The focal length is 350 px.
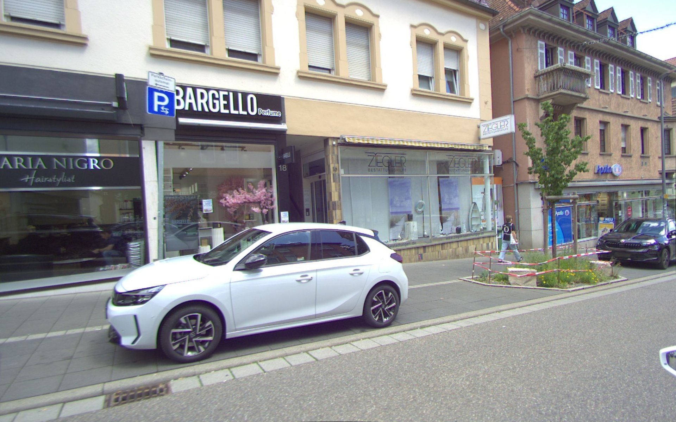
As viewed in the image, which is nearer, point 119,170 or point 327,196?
point 119,170

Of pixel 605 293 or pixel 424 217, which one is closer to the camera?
pixel 605 293

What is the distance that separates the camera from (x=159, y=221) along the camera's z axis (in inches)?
306

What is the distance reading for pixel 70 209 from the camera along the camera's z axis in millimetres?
16176

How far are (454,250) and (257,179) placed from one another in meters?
7.42

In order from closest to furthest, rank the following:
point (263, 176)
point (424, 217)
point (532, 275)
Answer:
point (532, 275)
point (263, 176)
point (424, 217)

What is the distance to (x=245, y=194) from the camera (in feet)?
29.6

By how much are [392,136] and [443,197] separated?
3.68 meters

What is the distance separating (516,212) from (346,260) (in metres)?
13.0

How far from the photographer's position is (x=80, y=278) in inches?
271

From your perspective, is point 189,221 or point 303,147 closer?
point 189,221

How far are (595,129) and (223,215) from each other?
18833 millimetres

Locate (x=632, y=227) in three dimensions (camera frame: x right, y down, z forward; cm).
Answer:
(1078, 48, 1282)

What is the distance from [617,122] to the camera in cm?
1917

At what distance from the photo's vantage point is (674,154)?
27081 millimetres

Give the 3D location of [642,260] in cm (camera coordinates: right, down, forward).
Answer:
(1016, 153, 1166)

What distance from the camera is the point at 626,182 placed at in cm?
1973

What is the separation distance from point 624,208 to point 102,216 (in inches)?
988

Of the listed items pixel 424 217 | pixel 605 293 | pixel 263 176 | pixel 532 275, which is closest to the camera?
pixel 605 293

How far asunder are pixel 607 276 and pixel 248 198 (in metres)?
9.42

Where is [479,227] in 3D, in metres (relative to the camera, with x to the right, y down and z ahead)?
(5.44, 0.51, 13.61)

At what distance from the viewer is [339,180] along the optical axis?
1087cm

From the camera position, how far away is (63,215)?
52.6 feet
